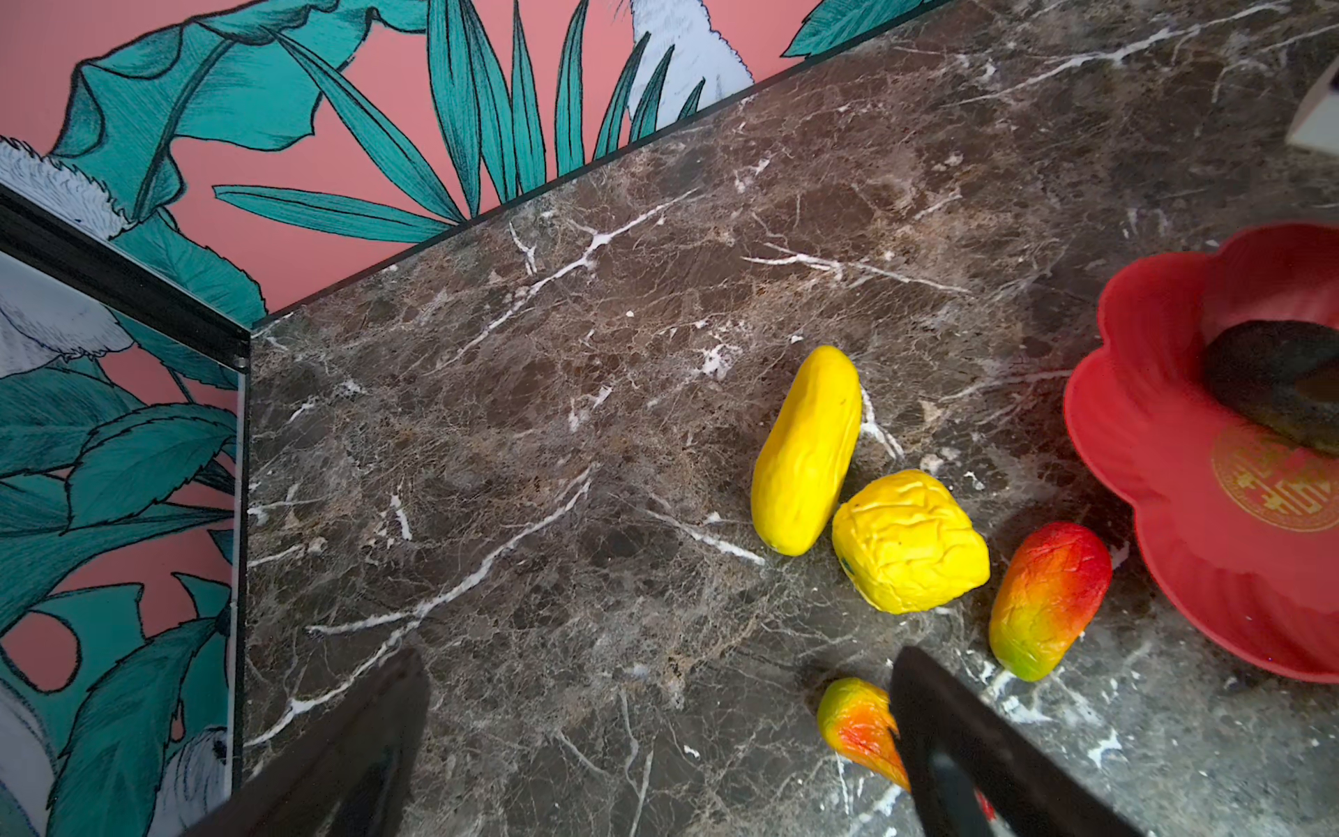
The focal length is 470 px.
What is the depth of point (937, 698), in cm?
8.2
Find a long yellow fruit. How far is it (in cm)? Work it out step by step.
Pixel: (803, 448)
Edges: (774, 548), (841, 351)
Span in pixels = √((841 - 774)² + (548 - 351)²) = 208 px
Physical span ≈ 11.9 cm
Distance = focal length × physical span / span in pixels = 470 × 11.9 / 208 = 26.9 cm
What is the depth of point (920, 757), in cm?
8.7
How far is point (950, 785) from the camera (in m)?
0.082
